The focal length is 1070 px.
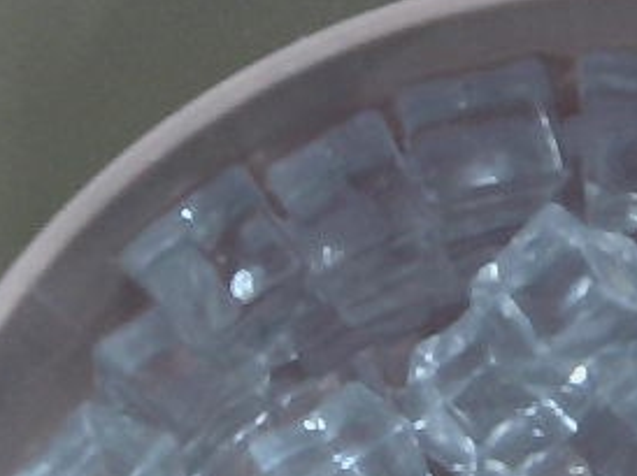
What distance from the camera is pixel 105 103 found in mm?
230

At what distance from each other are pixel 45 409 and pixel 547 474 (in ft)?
0.264

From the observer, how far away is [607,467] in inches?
6.79

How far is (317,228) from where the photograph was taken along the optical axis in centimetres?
16.2

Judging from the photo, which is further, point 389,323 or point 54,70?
point 54,70

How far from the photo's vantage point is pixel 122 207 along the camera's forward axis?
156mm

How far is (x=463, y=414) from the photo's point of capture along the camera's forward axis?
174 millimetres

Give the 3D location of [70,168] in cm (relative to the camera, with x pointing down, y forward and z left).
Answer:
(-1.5, 23.2, 5.3)

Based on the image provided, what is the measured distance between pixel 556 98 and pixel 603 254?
0.026 metres

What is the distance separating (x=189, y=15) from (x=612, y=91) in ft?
0.344

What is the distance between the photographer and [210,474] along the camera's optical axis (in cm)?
17.7

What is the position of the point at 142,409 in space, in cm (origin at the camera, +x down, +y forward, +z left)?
(2.7, 17.3, 2.8)

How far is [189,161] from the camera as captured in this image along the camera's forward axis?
152 millimetres

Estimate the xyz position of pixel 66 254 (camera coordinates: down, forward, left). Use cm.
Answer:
(0.2, 16.1, 3.7)

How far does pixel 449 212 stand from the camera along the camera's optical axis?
163 millimetres

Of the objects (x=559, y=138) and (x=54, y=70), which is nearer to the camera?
(x=559, y=138)

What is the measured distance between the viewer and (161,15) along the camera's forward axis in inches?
8.93

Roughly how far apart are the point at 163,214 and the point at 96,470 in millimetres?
44

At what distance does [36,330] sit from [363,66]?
66mm
